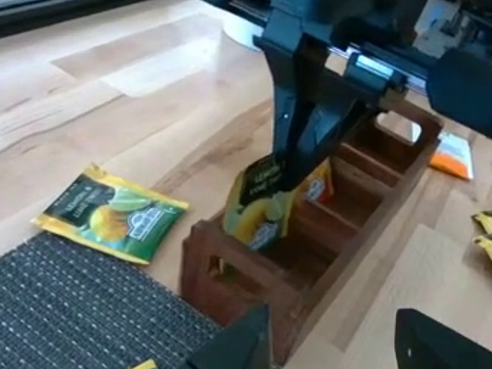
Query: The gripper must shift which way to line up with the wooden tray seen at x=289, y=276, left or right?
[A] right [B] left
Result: B
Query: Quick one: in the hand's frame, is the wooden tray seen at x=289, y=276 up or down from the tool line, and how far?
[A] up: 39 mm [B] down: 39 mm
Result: B
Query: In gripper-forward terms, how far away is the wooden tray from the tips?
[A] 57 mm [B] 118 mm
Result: B
